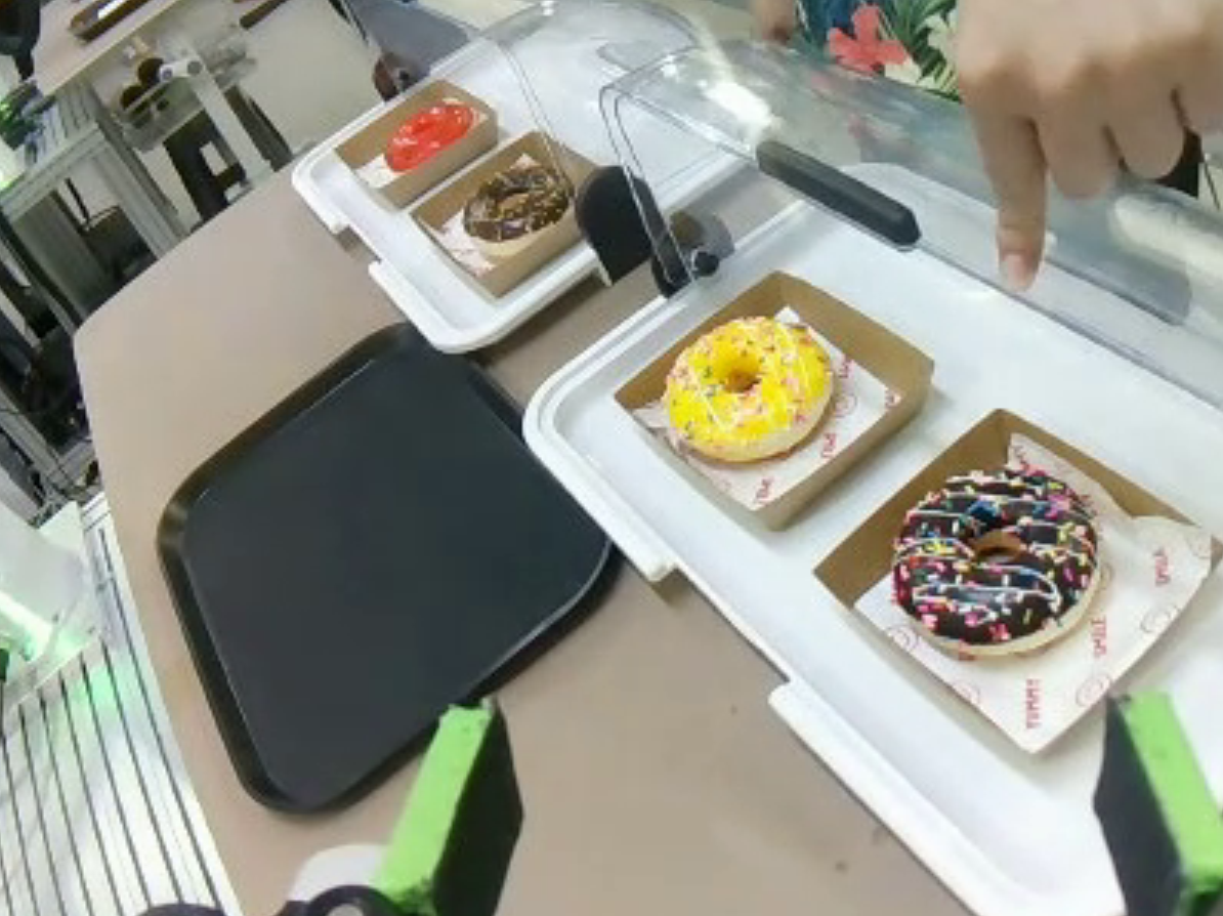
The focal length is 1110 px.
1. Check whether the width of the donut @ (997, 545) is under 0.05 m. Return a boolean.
false
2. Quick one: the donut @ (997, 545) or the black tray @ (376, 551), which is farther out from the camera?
The black tray is further away.
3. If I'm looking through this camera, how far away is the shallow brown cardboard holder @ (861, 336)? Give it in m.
Maybe 0.618 m.
